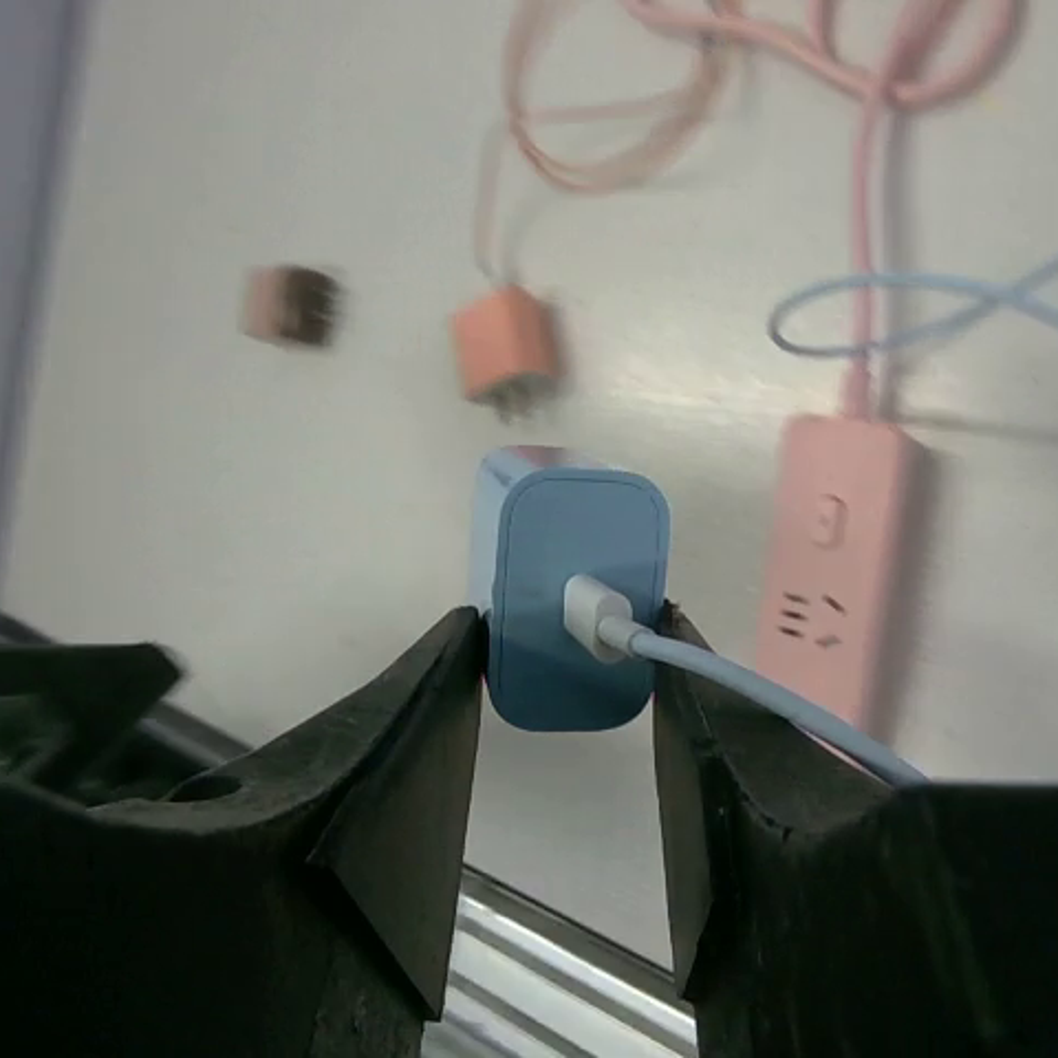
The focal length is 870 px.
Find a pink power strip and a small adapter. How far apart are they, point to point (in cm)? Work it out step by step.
Pink power strip: pixel (847, 468), depth ~ 32.0 cm
Small adapter: pixel (558, 516), depth ~ 13.5 cm
Gap across the image ~ 10.0 cm
Depth gap = 32.0 - 13.5 = 18.5 cm
Straight-line distance = sqrt(gap across the image**2 + depth gap**2) = sqrt(10.0**2 + 18.5**2) = 21.0 cm
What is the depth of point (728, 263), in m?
0.38
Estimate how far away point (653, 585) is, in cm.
14.0
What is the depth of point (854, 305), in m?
0.35
